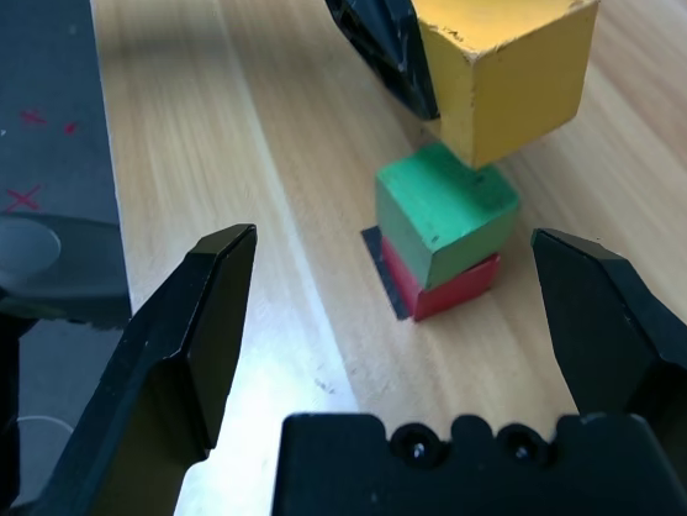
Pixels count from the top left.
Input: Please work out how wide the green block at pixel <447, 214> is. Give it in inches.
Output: 2.0 inches
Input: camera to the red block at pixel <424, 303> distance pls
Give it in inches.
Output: 8.5 inches
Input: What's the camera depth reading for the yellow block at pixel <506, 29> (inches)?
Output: 5.1 inches
